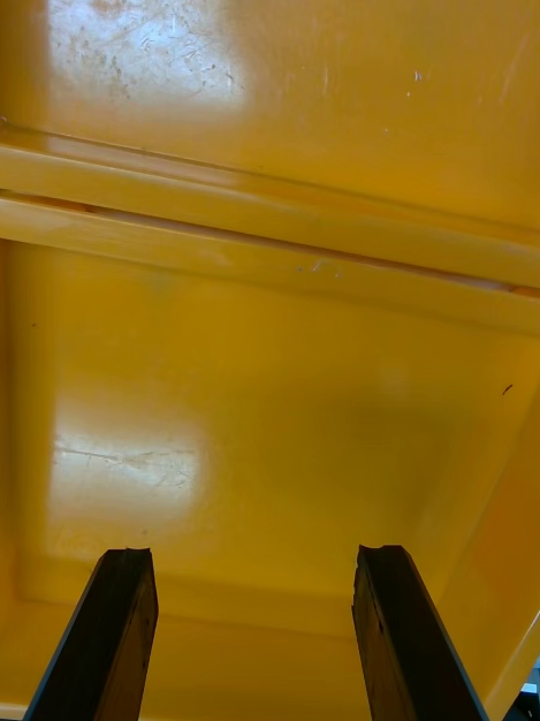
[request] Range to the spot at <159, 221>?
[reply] 16.2 centimetres
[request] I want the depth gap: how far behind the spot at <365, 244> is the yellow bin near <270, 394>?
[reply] 9.6 centimetres
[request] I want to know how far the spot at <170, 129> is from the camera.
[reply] 20.6 centimetres
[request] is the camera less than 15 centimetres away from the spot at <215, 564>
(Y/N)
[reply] N
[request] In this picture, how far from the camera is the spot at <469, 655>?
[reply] 29.5 centimetres
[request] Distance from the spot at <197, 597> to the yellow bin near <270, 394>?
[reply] 16.9 centimetres
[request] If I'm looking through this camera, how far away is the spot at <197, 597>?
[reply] 32.3 centimetres
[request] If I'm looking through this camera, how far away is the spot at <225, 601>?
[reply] 32.6 centimetres
